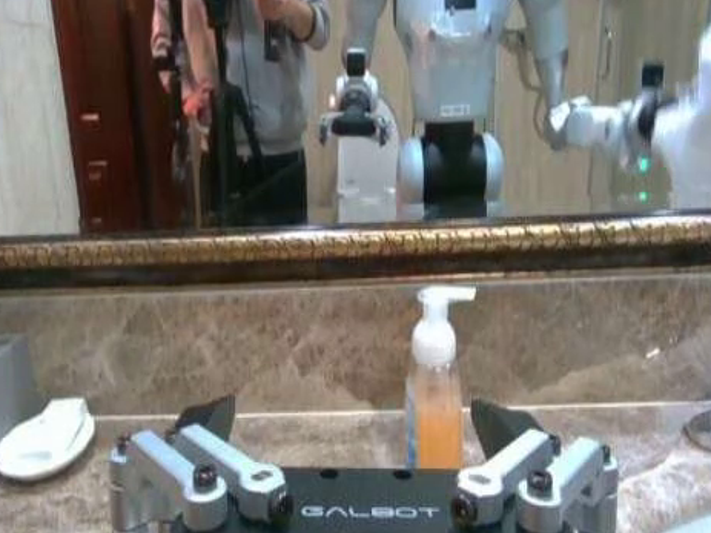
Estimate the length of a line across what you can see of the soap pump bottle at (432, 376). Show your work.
Physical size ≈ 4.1 cm
Opposite edges: (408, 375), (460, 378)
Apparent size = √((460 − 408)² + (378 − 375)²) = 52 px
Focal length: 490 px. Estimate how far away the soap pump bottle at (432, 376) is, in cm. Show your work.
Depth = focal length × physical size / apparent size = 490 × 4.1 / 52 = 38.6 cm
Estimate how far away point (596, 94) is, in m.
2.208
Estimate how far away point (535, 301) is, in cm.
47.1
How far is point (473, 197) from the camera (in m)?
0.993
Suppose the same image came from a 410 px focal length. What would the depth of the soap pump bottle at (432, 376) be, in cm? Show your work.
Depth = focal length × physical size / apparent size = 410 × 4.1 / 52 = 32.3 cm
